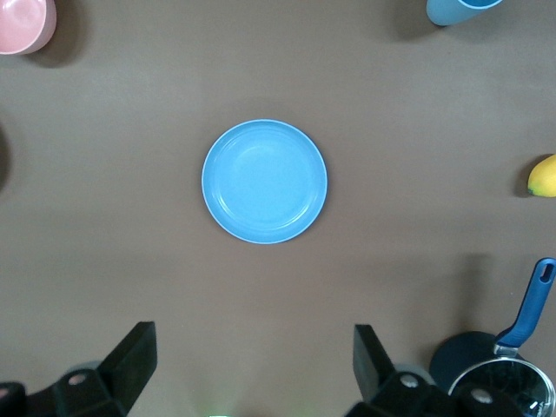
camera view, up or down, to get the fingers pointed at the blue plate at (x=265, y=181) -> Up.
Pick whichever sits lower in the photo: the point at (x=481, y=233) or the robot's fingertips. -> The robot's fingertips.
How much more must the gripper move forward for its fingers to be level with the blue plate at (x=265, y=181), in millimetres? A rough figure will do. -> Approx. 396 mm.
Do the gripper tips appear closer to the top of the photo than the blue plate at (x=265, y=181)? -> No.
